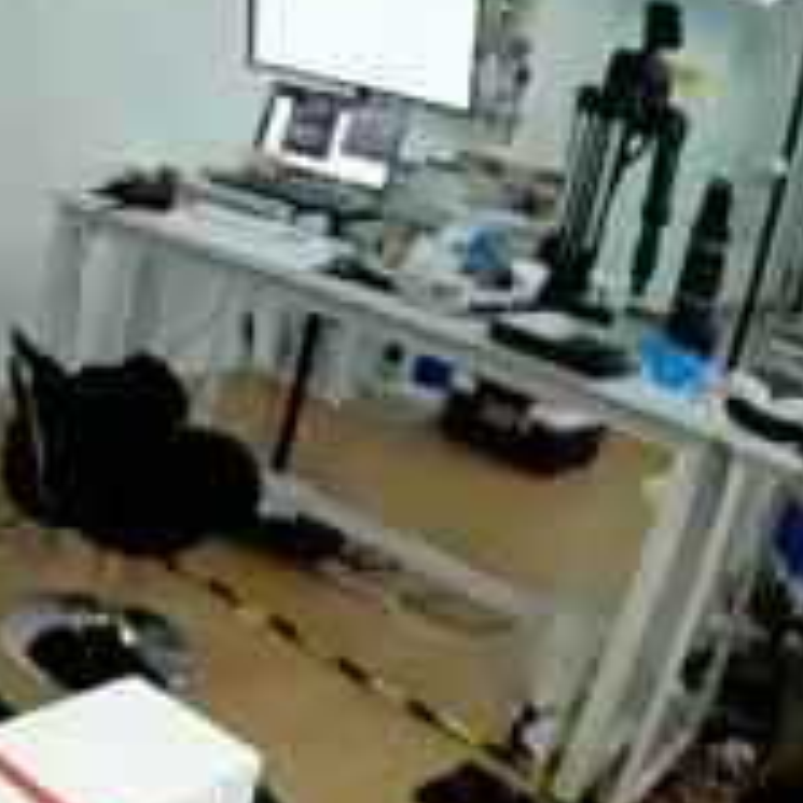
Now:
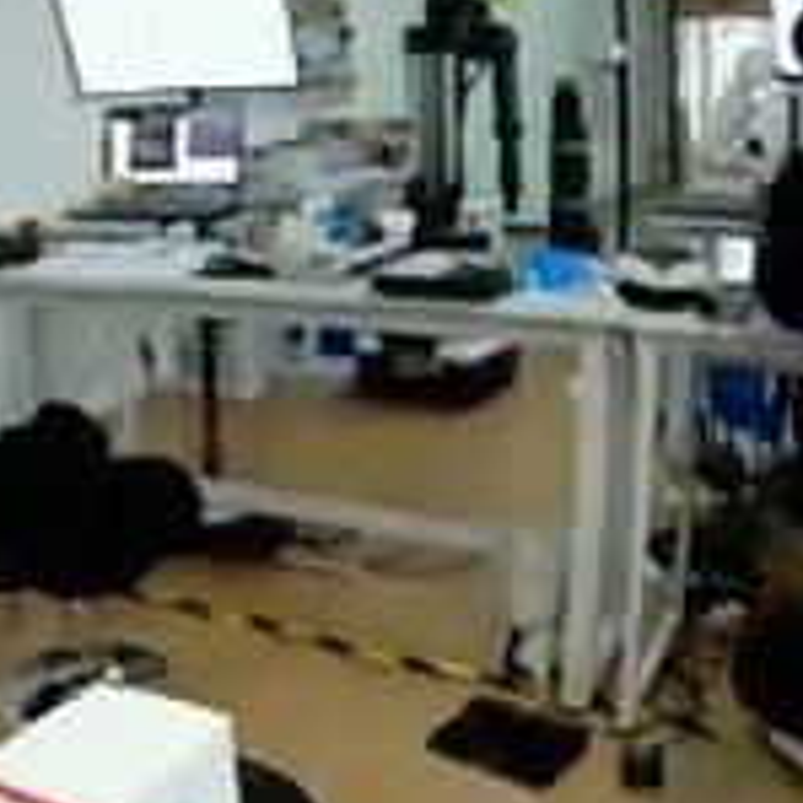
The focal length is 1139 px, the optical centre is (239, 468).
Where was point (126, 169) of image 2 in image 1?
[278, 147]
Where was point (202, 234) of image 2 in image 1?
[333, 230]
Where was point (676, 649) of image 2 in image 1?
[677, 771]
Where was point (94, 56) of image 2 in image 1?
[276, 28]
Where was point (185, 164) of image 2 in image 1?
[337, 157]
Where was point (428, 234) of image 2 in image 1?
[556, 295]
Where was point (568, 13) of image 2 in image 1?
[742, 115]
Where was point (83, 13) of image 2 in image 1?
out of view
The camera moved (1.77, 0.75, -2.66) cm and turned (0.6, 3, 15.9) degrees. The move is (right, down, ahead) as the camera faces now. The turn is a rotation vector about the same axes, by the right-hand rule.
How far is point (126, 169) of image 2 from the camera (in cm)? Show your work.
Match in image 1: (278, 147)
Lens distortion: too large to triangulate
Depth ≈ 262.9 cm
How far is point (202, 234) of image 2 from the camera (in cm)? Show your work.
Match in image 1: (333, 230)
Lens distortion: small
Without the rotation = (333, 230) rotated by (-0.6, -3, -15.9) degrees = (207, 234)
Parallax in x = 207 - 202 = 5 px, too small to triangulate
Depth ≈ 250.0 cm
